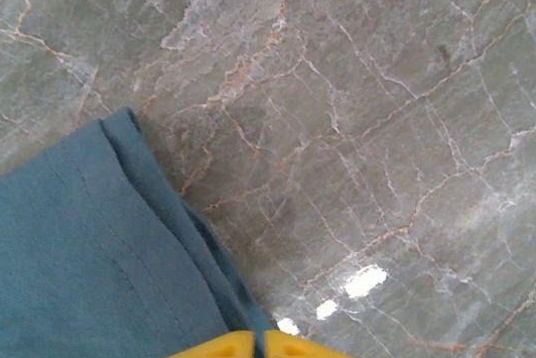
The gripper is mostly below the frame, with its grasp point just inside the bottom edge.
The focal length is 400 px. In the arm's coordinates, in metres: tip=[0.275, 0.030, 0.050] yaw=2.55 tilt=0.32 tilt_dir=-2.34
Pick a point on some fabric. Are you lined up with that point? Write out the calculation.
Fabric: at (80, 274)
Where the gripper would land: (255, 291)
Offset right in the image ≈ -0.050 m
Offset up in the image ≈ 0.012 m
Image right, in the arm's axes = (cos(yaw), sin(yaw)) = (cos(2.55), sin(2.55)) = (-0.830, 0.558)
Image up, in the arm's axes = (-sin(yaw), cos(yaw)) = (-0.558, -0.830)
Move = offset right × image right + offset up × image up = -0.050 × (-0.830, 0.558) + 0.012 × (-0.558, -0.830) = (0.035, -0.038) m
Target = tip + move = (0.275, 0.030) + (0.035, -0.038) = (0.310, -0.008) m
Length of the move = √(0.035² + (-0.038)²) = 0.052 m
Lined up (within 0.02 m)? 0.052 ≥ 0.02, so no
